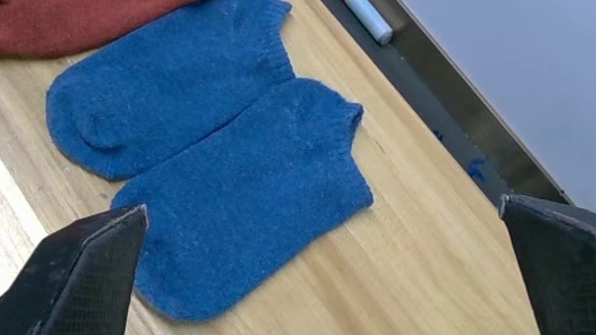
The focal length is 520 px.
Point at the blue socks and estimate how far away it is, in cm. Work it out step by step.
Pixel: (216, 139)
Endpoints: (151, 24), (285, 262)
Size in pixels = sqrt((285 - 151)^2 + (262 - 24)^2) = 273 px
Real size ≈ 17.6 cm
Distance from the camera = focal length * real size / size in pixels = 520 * 17.6 / 273 = 33.5 cm
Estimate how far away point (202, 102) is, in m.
0.325
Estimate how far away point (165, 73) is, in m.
0.323
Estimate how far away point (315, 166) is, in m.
0.332
